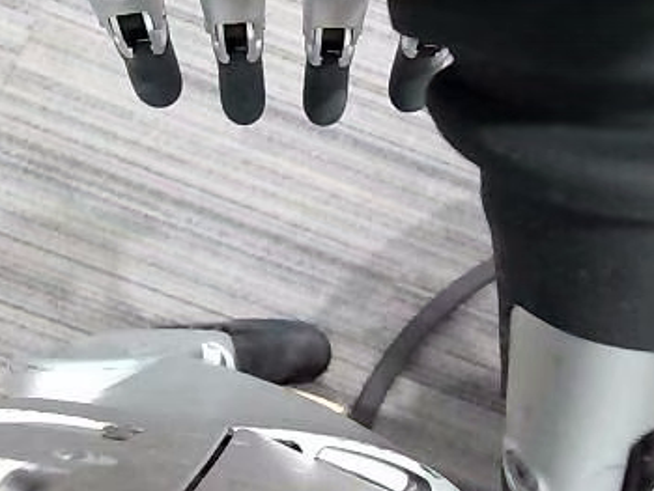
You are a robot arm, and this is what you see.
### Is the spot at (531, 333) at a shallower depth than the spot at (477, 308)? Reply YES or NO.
YES

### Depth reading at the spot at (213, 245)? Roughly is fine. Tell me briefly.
About 56 cm from the camera.

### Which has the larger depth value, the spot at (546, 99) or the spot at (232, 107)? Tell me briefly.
The spot at (232, 107) is more distant.

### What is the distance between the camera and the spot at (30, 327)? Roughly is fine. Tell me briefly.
Maybe 53 cm.

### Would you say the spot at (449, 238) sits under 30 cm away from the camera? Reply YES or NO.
NO

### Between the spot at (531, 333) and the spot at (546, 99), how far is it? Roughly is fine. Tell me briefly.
Around 3 cm.

